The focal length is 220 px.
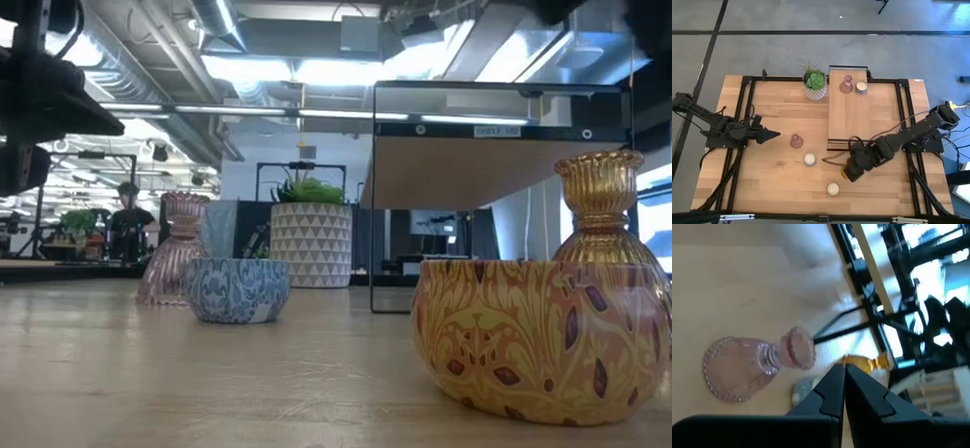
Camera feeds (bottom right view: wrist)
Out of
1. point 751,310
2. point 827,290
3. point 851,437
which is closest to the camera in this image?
point 751,310

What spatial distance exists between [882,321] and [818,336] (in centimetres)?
13.1

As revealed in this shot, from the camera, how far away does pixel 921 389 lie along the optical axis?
2866 mm

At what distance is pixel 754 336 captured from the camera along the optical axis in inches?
10.52

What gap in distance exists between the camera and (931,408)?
2828 mm

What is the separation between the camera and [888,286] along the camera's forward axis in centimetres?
32.9

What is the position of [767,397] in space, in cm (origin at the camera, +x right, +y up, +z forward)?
(-6.3, -7.3, 25.7)

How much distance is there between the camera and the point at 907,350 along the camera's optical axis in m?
0.99

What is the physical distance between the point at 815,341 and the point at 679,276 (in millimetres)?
221

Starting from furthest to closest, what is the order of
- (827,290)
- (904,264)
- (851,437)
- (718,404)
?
(904,264)
(827,290)
(851,437)
(718,404)

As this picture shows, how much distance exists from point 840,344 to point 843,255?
357mm

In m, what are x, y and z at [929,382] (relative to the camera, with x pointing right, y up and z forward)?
(1.410, -0.597, 2.798)

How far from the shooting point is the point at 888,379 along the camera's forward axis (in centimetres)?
74.2

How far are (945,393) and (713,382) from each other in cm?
309.3

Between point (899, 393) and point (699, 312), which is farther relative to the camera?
point (899, 393)

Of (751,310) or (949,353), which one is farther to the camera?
(949,353)

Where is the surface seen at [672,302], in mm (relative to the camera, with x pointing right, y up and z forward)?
(-133, 30, 193)

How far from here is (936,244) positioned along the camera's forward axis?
1.990 feet

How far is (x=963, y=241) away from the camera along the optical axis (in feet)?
1.88

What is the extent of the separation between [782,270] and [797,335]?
0.21m

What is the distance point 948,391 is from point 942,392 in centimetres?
7.7

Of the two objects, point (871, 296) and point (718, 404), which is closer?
point (718, 404)

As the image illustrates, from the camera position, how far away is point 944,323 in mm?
416
